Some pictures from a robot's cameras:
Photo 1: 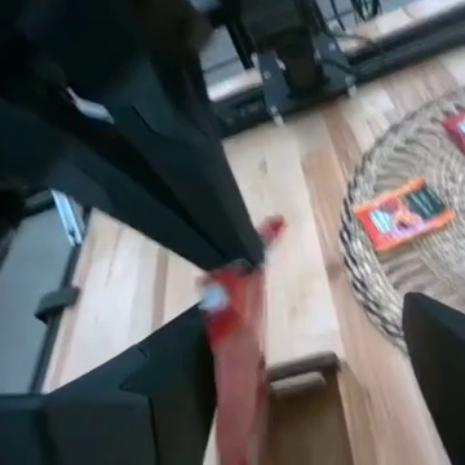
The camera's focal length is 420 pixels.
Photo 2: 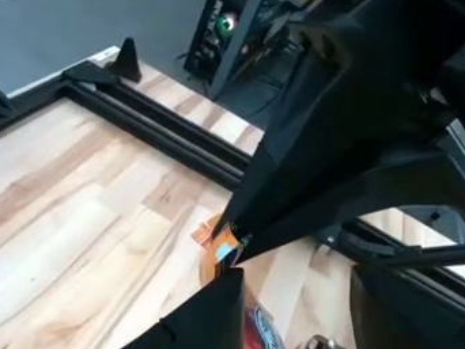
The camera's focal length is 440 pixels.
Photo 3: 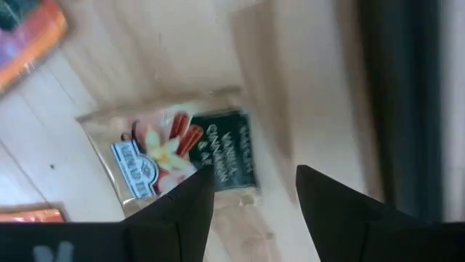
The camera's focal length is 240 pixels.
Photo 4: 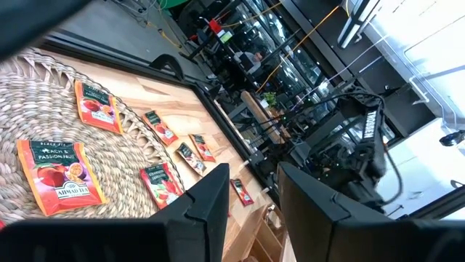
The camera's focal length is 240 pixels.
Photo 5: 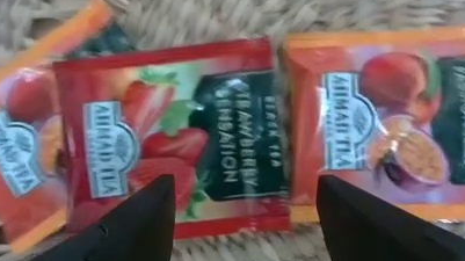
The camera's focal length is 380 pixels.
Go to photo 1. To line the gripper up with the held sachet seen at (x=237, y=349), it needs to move 2.0 cm to the left.
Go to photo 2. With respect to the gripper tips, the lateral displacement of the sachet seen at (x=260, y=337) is 1.0 cm to the left.
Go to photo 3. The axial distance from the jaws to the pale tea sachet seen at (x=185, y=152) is 1.1 cm.
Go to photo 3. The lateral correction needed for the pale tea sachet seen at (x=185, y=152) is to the left.
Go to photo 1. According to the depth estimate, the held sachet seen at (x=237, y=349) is 9.2 cm from the camera.
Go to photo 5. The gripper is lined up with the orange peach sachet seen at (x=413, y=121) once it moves 5.4 cm to the right and 1.3 cm up.
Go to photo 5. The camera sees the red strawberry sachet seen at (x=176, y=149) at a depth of 12.4 cm.
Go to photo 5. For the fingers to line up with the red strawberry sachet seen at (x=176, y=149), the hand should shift 2.3 cm to the left.
